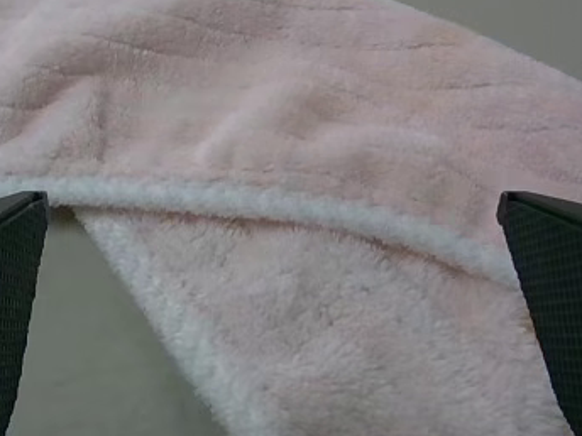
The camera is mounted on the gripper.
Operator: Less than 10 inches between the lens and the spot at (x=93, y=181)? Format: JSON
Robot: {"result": true}
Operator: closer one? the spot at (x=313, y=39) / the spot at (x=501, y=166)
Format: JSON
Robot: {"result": "spot at (x=501, y=166)"}
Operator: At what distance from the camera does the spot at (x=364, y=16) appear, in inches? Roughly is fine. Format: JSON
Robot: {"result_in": 9}
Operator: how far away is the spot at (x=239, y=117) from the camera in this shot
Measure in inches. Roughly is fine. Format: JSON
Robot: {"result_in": 8}
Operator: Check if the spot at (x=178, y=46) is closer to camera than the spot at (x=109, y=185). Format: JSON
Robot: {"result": false}
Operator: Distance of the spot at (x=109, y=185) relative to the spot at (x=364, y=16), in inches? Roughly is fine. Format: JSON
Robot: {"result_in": 4}
